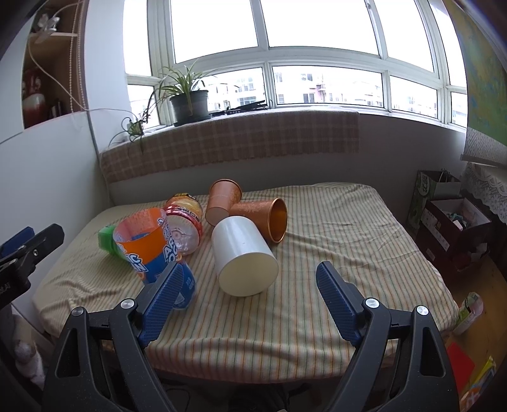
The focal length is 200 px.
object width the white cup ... 7 centimetres
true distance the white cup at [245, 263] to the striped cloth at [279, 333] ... 9 centimetres
